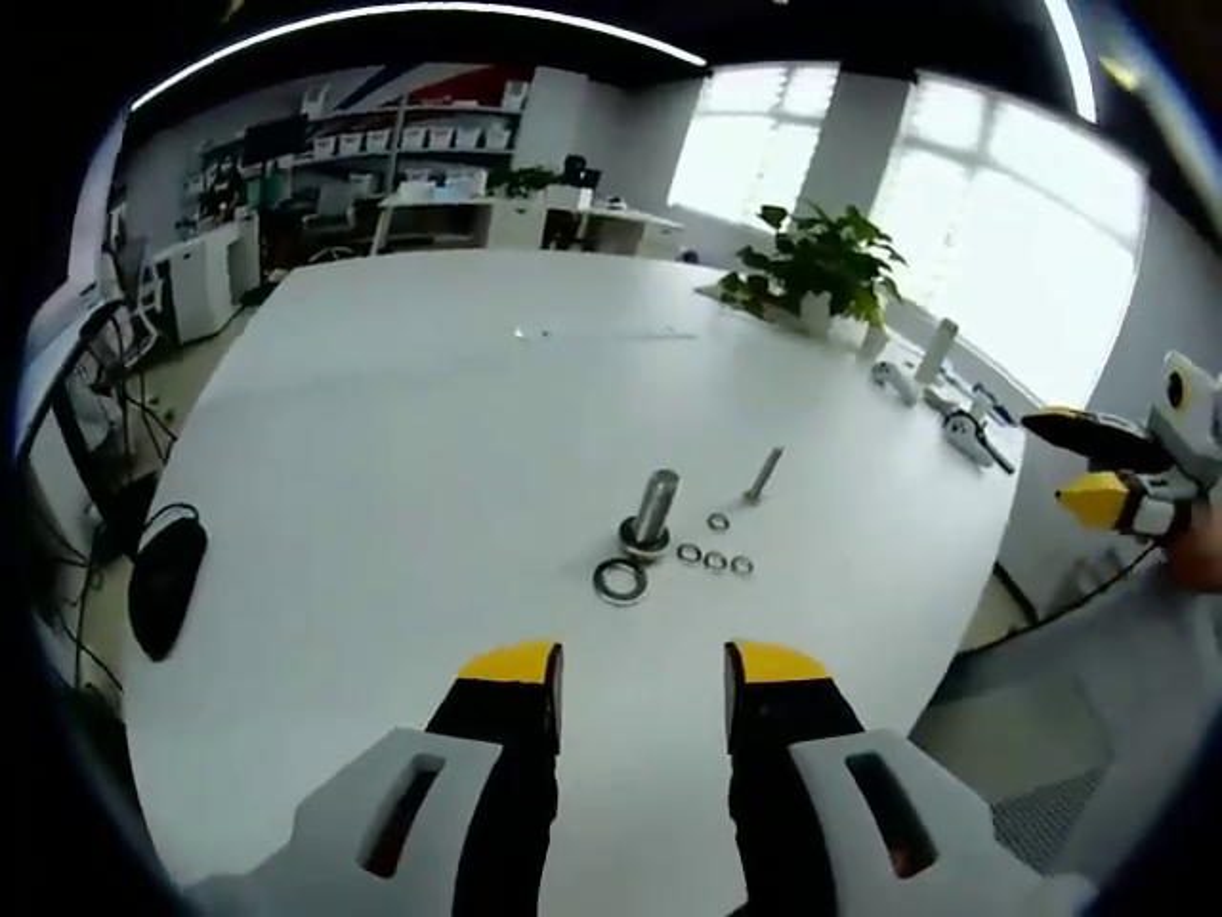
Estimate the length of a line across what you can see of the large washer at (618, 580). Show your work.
True size ~ 3.5 cm
Edge pixels: (592, 580), (646, 580)
Size in pixels = 646 - 592 = 54 px
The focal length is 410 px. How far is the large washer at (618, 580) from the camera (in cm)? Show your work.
Distance from the camera = focal length * true size / size in pixels = 410 * 3.5 / 54 = 26.6 cm
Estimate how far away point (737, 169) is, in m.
2.80
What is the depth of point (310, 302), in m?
0.48
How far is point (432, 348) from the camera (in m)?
0.43
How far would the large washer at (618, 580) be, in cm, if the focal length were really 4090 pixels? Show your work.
Distance from the camera = focal length * true size / size in pixels = 4090 * 3.5 / 54 = 265.1 cm
